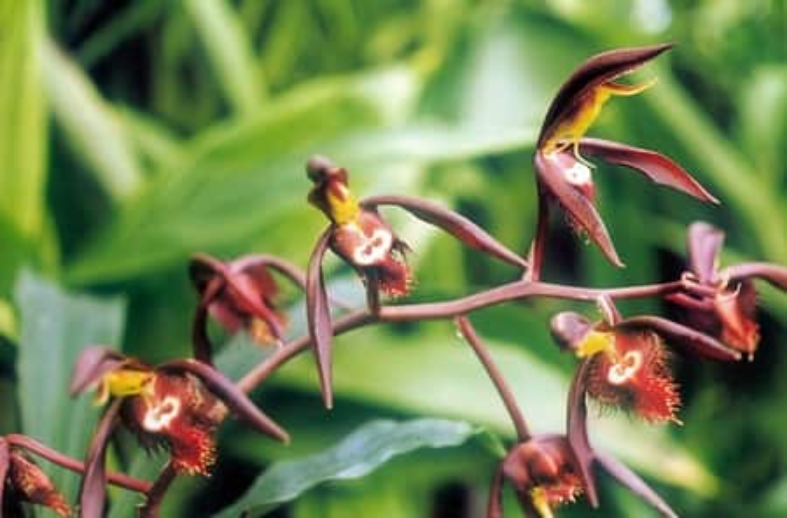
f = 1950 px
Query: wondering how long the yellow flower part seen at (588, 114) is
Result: Around 0.7 in
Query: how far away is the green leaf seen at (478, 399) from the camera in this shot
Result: Around 18.8 in
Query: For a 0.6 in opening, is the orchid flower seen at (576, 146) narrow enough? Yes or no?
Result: No
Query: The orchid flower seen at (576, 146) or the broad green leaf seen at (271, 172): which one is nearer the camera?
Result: The orchid flower
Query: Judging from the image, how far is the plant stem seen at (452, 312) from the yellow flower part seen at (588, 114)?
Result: Around 1.3 in
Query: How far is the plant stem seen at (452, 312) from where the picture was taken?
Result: Around 10.8 in
